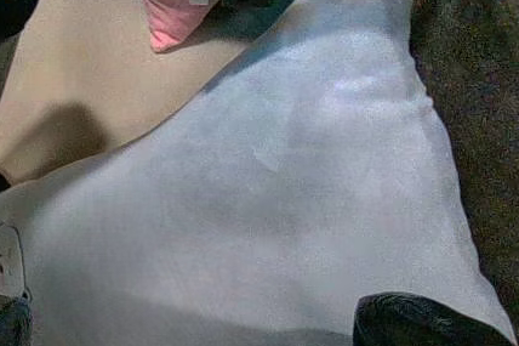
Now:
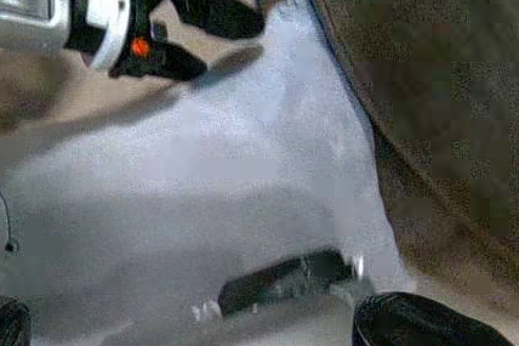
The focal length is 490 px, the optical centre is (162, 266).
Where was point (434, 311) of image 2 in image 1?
on the gripper
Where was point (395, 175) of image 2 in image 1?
hidden
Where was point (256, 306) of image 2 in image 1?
out of view
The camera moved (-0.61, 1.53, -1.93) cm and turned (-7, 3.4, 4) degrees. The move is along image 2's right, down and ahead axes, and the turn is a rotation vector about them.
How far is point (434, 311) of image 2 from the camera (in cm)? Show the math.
Same point in image 1: it moves with the camera, so can't triangulate
Estimated depth ≈ 8.2 cm
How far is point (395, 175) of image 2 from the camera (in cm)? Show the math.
Same point in image 1: hidden, so can't triangulate
Estimated depth ≈ 43.0 cm
